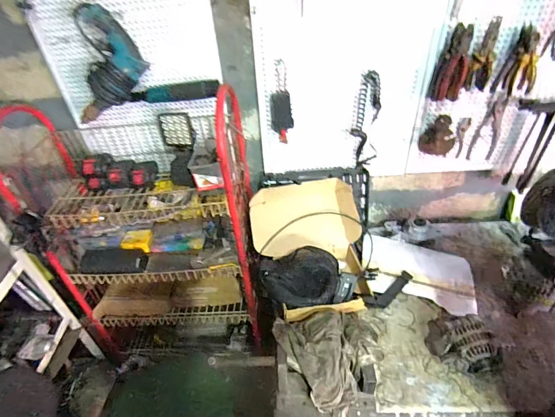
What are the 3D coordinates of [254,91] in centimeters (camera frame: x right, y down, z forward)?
(-7.6, -37.3, 111.1)

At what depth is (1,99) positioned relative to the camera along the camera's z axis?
1056 mm

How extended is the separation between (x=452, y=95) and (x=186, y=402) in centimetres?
147.2

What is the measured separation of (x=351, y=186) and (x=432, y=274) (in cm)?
40.7

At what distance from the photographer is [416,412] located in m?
0.913

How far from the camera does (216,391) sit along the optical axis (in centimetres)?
135.8

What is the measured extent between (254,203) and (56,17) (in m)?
0.786

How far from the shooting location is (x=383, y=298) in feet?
3.746

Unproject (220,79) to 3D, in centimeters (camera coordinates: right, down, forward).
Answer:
(-17.9, -39.8, 106.8)

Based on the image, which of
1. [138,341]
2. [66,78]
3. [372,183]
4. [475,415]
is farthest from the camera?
[138,341]

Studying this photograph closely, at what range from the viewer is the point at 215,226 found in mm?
1303

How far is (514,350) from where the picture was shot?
3.466ft

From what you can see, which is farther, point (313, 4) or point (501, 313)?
point (501, 313)

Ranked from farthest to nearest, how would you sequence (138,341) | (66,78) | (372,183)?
(138,341) → (372,183) → (66,78)

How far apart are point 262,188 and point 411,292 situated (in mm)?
609

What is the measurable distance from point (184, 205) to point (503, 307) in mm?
1051

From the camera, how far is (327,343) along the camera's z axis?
0.930 m

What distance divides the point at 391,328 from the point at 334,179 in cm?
52.7

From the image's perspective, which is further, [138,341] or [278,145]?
[138,341]

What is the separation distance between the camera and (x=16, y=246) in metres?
1.038

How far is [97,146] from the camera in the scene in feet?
3.928

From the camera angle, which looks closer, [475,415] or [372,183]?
[475,415]

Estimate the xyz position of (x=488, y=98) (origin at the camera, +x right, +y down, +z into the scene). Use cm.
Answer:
(63.8, -33.2, 108.5)
